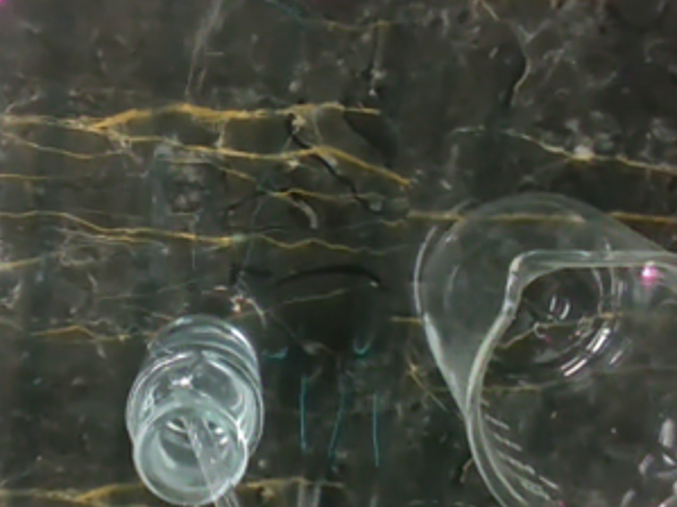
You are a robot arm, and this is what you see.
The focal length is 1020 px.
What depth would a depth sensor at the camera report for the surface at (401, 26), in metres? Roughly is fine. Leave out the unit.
0.36

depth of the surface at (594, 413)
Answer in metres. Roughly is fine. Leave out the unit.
0.40

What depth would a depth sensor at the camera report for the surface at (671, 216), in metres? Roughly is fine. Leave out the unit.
0.38

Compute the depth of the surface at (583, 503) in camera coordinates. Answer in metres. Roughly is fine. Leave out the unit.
0.30

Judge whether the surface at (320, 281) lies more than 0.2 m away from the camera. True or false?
true

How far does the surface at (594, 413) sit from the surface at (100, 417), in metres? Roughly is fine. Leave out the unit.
0.19

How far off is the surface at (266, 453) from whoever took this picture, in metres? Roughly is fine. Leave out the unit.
0.39

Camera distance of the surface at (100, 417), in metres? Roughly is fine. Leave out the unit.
0.38

